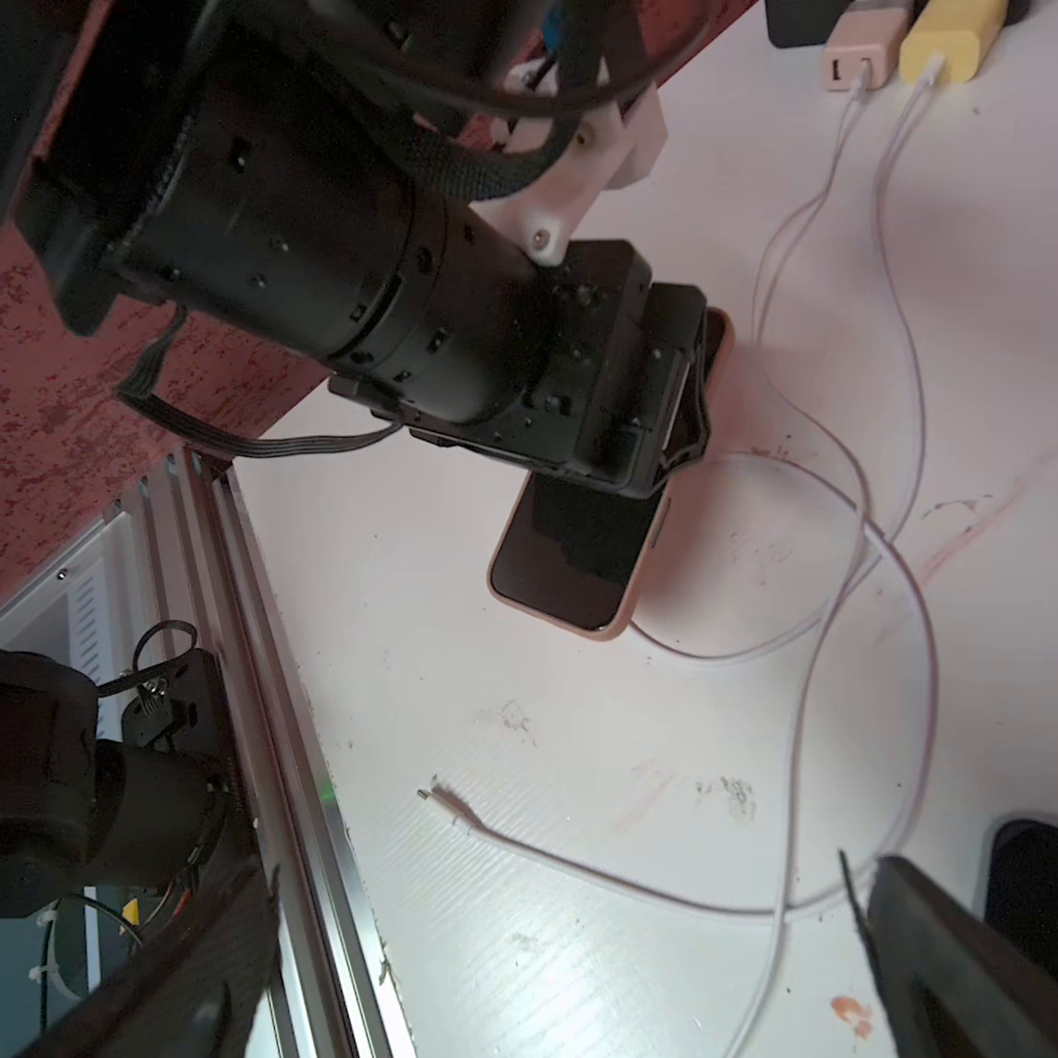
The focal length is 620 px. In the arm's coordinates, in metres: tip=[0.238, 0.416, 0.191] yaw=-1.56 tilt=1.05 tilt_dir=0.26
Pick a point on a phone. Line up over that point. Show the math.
Phone: pixel (580, 536)
Where the gripper would land: (744, 925)
Error right in the image ≈ -0.040 m
Error up in the image ≈ 0.133 m
Image right, in the arm's axes = (cos(yaw), sin(yaw)) = (cos(-1.56), sin(-1.56)) = (0.011, -1.000)
Image up, in the arm's axes = (-sin(yaw), cos(yaw)) = (1.000, 0.011)
Move = error right * image right + error up * image up = -0.040 * (0.011, -1.000) + 0.133 * (1.000, 0.011) = (0.133, 0.041) m
New position = tip + move = (0.238, 0.416) + (0.133, 0.041) = (0.371, 0.457) m
Length of the move = sqrt(0.133^2 + 0.041^2) = 0.139 m
Lined up before moving (within 0.02 m)? 0.139 >= 0.02, so no
